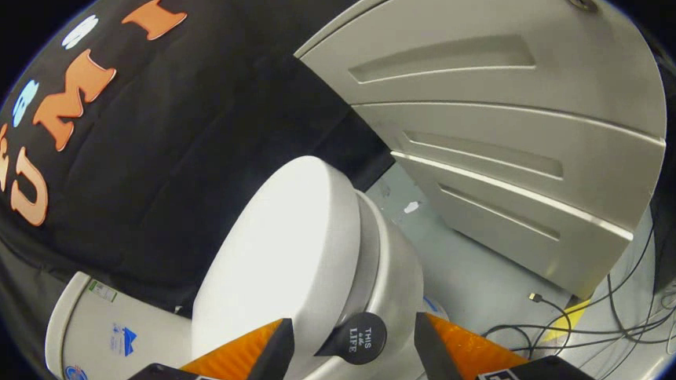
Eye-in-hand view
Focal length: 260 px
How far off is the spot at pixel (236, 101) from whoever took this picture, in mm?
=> 576 mm
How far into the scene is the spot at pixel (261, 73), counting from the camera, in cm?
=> 57.0 cm
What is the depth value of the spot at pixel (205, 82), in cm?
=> 51.9 cm
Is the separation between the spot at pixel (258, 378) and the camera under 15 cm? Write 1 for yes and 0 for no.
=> 1
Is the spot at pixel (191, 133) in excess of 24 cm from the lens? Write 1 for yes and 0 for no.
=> 1
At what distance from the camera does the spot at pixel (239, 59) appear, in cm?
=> 52.9 cm
